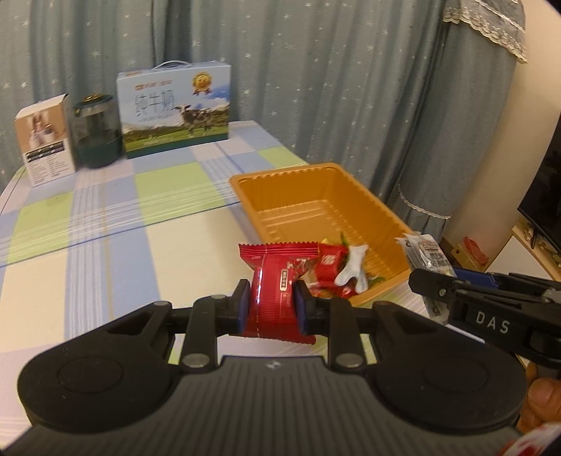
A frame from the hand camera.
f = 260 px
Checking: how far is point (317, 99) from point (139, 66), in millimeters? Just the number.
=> 724
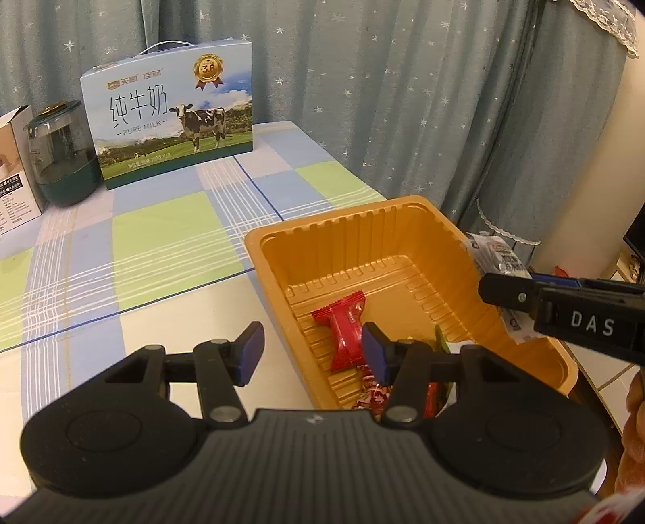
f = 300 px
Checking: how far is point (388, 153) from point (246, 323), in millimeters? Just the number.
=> 959
